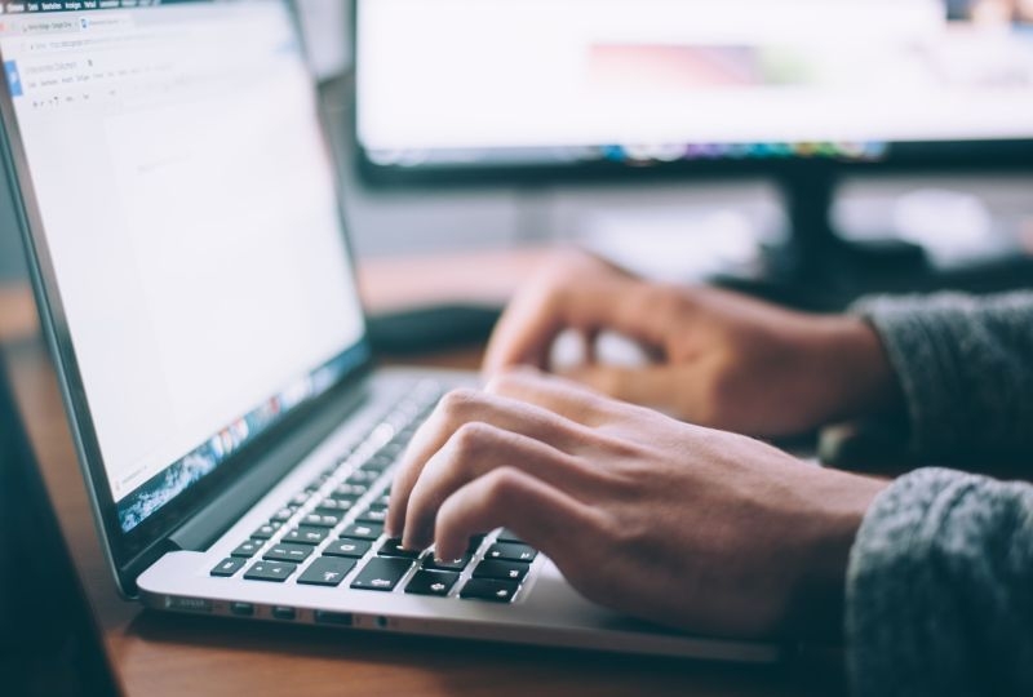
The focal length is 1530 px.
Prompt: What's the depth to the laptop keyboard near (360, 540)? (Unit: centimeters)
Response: 64.8 centimeters

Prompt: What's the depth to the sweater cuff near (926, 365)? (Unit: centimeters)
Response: 77.8 centimeters

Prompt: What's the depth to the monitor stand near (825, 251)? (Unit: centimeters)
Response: 109.6 centimeters

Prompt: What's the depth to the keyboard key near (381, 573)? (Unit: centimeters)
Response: 62.0 centimeters

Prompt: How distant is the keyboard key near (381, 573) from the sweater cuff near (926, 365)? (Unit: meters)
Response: 0.318 meters

